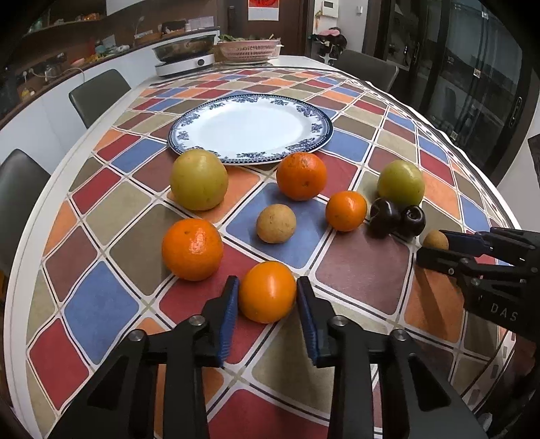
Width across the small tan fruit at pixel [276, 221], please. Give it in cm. about 2.7 centimetres
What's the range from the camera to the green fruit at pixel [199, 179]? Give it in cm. about 14.0 centimetres
